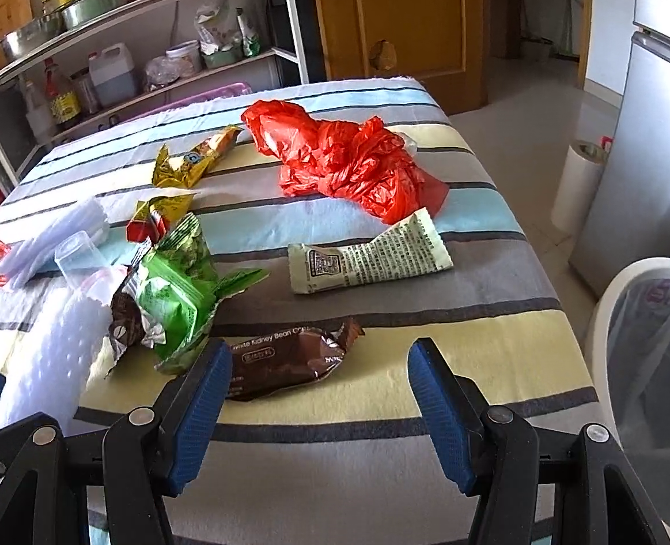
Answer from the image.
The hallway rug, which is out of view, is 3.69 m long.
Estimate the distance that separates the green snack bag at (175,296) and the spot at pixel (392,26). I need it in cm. 131.9 centimetres.
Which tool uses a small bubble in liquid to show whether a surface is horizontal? A spirit level
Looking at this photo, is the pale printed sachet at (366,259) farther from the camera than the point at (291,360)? Yes.
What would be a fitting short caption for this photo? Gripper facing crumpled wrappers on a table
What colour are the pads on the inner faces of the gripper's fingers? The pads are blue.
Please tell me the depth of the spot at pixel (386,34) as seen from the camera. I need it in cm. 107.6 centimetres.
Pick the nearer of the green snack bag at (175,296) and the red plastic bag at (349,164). The green snack bag.
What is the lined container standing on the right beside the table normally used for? Holding rubbish
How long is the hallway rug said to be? The hallway rug is said to be 3.69 m long.
